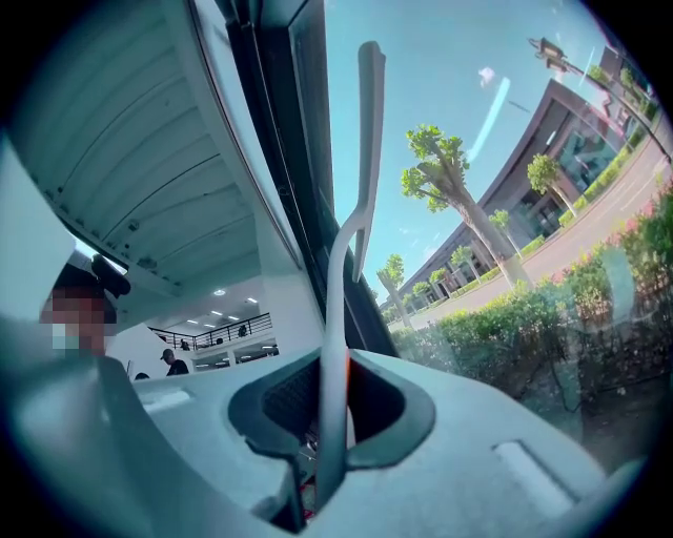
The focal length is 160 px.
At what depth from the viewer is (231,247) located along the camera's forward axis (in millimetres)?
1748

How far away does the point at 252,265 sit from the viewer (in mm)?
2034

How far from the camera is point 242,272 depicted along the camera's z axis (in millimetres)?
2005

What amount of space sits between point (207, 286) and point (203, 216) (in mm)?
1155

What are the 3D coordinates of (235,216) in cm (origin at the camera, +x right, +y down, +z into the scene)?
(-108.5, -56.3, 142.2)

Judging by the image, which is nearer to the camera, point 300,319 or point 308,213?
point 308,213

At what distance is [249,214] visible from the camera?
4.876 feet

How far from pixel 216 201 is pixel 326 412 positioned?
1.742 meters

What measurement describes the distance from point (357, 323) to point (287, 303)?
1.084 ft

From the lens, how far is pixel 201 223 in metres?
1.271

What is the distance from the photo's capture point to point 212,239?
4.923 feet

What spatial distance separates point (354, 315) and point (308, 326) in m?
0.209

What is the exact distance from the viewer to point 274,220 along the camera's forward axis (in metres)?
0.448

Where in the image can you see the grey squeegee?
(346,242)

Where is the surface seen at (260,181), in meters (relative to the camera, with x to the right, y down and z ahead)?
(-0.197, -0.223, 0.338)

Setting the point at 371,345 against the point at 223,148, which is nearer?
the point at 371,345

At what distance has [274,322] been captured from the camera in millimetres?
671

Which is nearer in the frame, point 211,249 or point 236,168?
point 236,168
